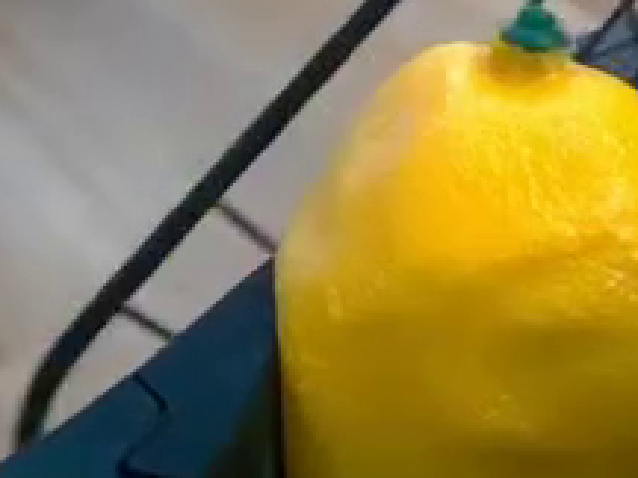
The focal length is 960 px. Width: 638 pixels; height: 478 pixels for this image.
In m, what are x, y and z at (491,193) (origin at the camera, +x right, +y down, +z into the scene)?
(0.013, -0.003, 0.069)

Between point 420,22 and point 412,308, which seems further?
point 420,22

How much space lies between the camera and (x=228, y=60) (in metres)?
0.352

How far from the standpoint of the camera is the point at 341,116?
32.6 cm

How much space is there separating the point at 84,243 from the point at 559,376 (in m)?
0.292

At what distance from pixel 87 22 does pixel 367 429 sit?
33.5cm

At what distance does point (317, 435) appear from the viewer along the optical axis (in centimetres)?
8.0

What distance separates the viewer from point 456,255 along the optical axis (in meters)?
0.069

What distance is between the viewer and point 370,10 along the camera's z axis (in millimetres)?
183

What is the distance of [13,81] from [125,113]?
5.8 centimetres

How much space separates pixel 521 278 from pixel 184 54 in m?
0.308

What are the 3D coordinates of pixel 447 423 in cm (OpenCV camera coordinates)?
(1.0, 1.4, 7.5)

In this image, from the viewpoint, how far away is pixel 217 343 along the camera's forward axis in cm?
8.2

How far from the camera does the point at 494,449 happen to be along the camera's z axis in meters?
0.074

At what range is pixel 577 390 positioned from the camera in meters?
0.072

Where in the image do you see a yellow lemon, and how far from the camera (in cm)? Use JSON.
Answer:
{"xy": [509, 302], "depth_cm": 6.8}
